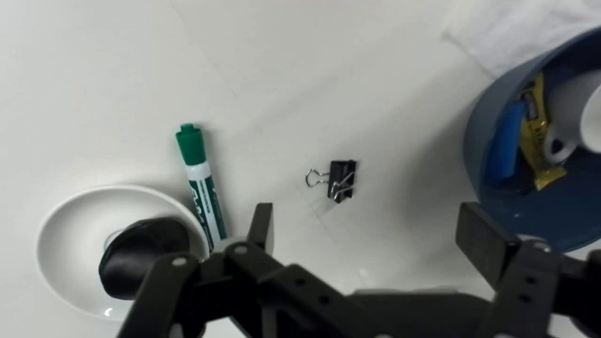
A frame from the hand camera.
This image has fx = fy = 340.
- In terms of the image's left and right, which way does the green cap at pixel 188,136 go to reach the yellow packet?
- Right.
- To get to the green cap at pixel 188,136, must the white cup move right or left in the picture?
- Left.
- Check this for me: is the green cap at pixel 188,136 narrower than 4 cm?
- Yes.
